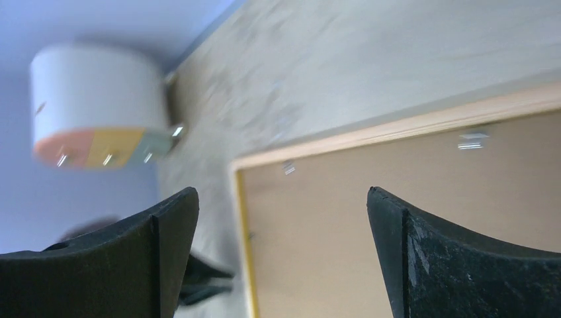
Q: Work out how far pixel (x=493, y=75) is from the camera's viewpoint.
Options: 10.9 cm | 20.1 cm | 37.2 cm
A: 20.1 cm
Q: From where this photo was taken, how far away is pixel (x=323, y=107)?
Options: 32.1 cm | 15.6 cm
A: 32.1 cm
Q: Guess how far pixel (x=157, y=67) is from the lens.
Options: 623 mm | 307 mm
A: 623 mm
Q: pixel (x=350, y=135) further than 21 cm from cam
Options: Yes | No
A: Yes
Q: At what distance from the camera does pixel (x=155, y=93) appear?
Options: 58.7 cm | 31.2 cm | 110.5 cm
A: 58.7 cm
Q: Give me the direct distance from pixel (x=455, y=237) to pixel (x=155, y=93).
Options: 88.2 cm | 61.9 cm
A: 61.9 cm
